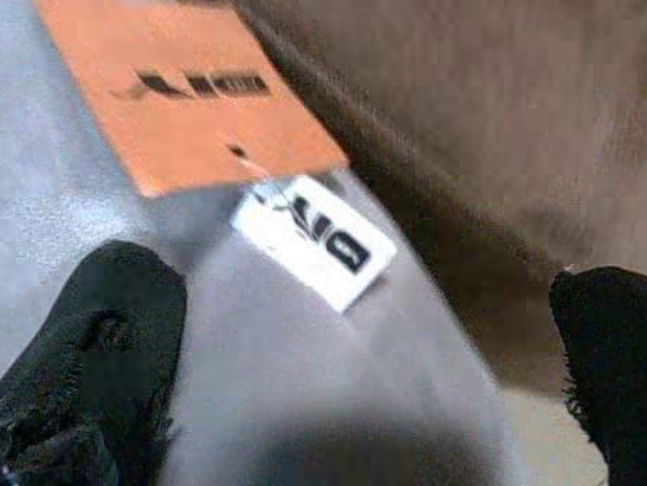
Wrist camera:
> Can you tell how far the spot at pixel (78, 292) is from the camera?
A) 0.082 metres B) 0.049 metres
A)
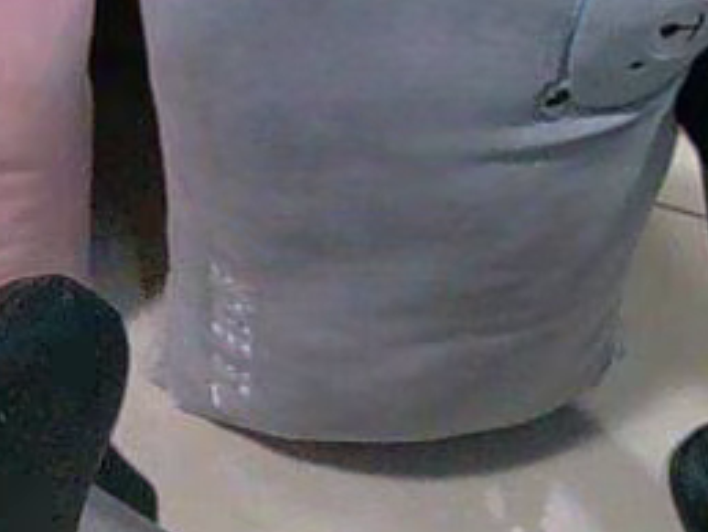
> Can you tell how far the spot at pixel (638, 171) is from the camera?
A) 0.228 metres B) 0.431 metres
B)
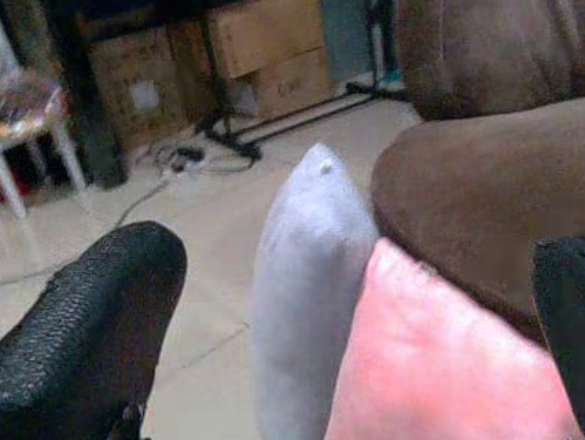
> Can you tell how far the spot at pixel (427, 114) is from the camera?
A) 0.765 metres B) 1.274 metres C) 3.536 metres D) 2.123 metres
A)
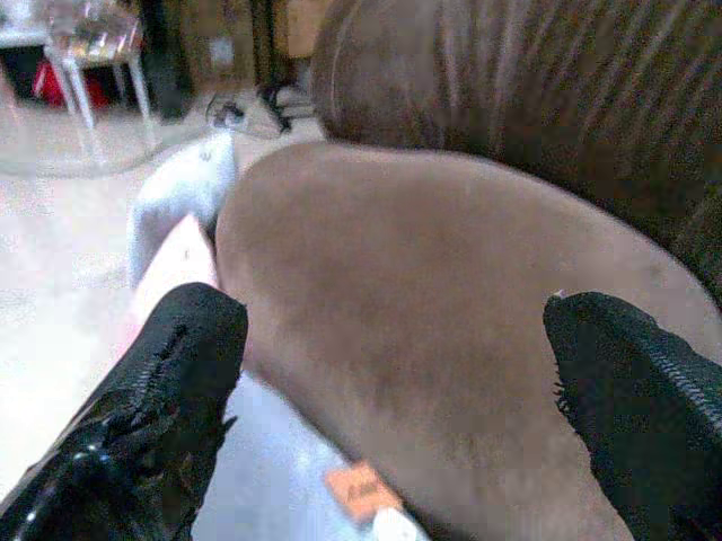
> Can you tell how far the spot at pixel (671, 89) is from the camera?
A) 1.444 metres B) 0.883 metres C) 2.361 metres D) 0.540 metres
D)
